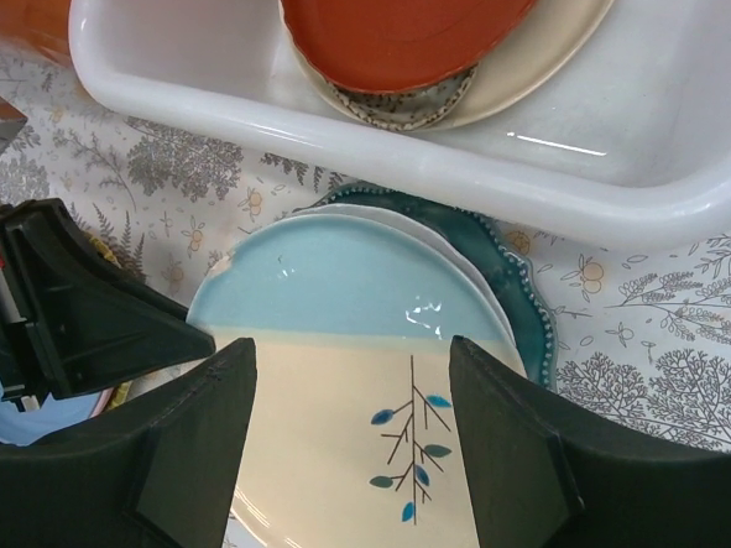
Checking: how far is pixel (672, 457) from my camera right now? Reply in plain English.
The camera sees pixel (672, 457) at a depth of 0.062 metres.
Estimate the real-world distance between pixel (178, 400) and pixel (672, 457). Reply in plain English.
The Euclidean distance from pixel (178, 400) to pixel (672, 457) measures 0.082 metres.
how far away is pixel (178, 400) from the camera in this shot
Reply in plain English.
Pixel (178, 400) is at a depth of 0.093 metres.
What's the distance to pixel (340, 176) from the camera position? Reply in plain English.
Measured from the camera, pixel (340, 176) is 0.322 metres away.
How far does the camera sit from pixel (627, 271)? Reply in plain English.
In camera coordinates, pixel (627, 271) has a depth of 0.254 metres.
